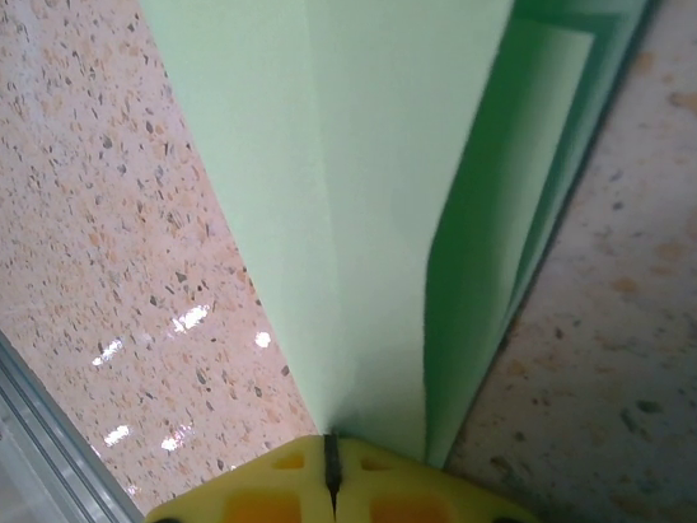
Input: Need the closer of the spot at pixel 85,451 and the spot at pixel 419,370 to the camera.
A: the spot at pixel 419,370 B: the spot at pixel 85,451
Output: A
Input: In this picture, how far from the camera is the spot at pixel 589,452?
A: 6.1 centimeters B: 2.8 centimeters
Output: A
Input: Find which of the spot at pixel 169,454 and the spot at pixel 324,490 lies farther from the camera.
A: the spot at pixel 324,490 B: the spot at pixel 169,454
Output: B
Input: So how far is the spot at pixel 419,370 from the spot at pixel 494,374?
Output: 1.1 centimeters
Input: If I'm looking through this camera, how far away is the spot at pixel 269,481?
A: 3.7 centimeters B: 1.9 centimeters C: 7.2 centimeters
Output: C
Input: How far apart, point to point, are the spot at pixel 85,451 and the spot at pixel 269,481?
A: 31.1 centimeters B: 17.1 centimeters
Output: B
